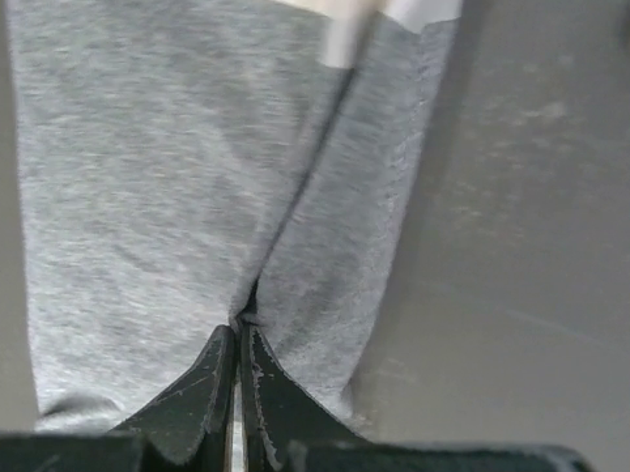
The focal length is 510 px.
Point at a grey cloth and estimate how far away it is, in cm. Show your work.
Position in the image: (201, 162)
Edge pixels: (21, 189), (409, 189)
Span in the image = 409 - 21 = 388 px
True span ≈ 12.8 cm
Depth = focal length × true span / span in the image = 510 × 12.8 / 388 = 16.8 cm
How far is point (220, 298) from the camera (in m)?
0.18
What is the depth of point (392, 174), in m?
0.14
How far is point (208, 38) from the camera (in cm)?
13.9
